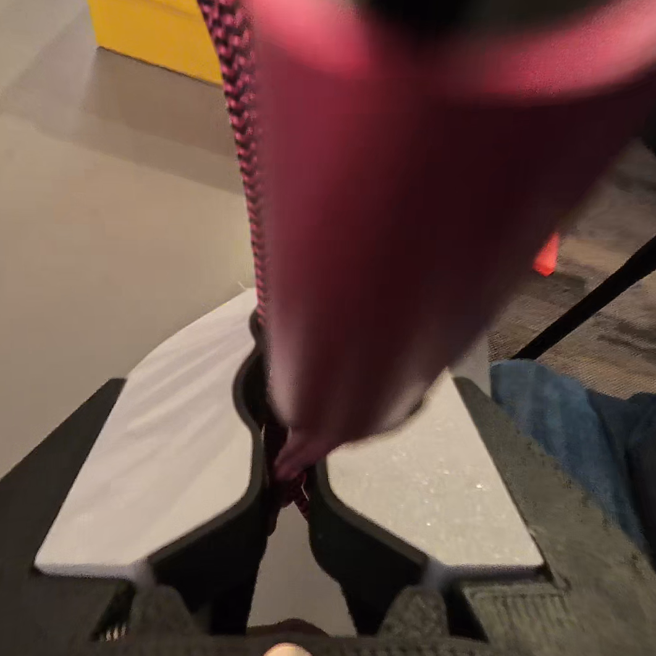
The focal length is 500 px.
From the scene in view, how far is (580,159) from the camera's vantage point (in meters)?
0.040

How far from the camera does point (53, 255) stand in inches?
10.96

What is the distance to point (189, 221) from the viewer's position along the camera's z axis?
0.322 m

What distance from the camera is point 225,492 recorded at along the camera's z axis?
0.232 ft

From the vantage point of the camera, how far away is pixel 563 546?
6.7 centimetres

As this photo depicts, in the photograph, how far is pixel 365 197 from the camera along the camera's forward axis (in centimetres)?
3.8

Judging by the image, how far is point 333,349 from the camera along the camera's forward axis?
0.054 metres

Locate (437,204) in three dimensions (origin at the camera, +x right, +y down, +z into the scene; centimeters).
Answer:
(0.8, -0.9, 3.8)

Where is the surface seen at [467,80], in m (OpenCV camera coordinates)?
(0.009, -0.016, 0.034)

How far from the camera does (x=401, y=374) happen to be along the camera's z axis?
0.186 feet

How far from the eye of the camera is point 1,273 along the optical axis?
263mm

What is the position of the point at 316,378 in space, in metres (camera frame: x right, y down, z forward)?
(-0.002, 0.006, 0.060)
